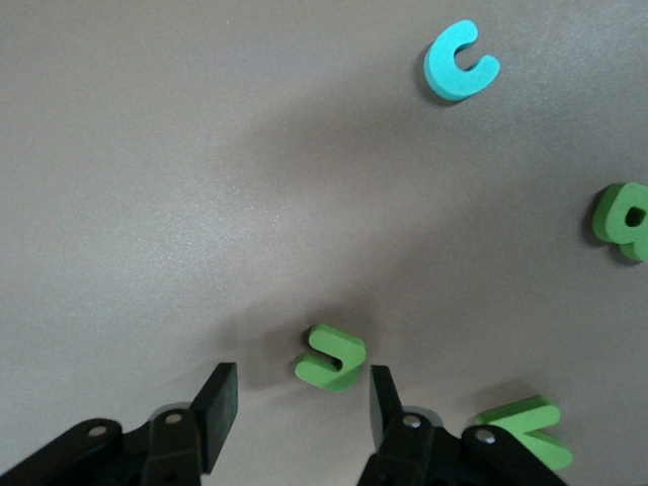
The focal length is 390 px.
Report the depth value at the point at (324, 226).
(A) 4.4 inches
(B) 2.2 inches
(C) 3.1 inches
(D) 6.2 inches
D
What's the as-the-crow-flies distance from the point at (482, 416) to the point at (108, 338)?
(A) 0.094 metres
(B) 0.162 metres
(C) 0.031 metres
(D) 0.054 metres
B
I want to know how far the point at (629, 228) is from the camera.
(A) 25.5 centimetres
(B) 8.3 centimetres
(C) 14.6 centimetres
C
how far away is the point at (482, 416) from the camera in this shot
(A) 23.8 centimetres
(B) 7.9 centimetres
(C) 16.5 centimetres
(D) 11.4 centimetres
C
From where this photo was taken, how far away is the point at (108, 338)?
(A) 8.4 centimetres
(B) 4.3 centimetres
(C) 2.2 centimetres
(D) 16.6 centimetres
D
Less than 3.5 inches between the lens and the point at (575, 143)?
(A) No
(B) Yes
A
